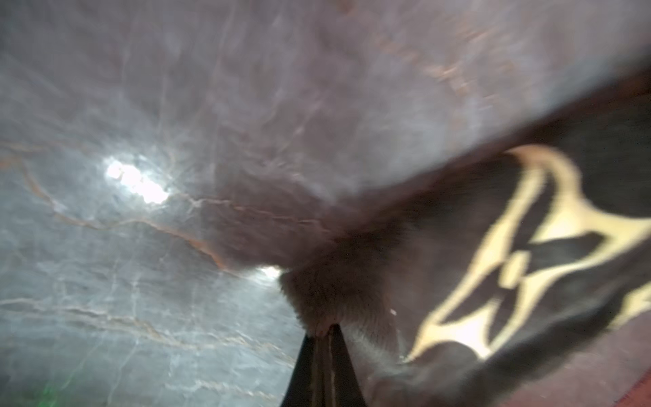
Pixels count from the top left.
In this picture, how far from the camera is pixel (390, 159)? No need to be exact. about 11 cm
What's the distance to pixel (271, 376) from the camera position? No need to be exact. about 13 cm
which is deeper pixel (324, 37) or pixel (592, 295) pixel (592, 295)
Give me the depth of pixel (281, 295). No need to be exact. about 11 cm
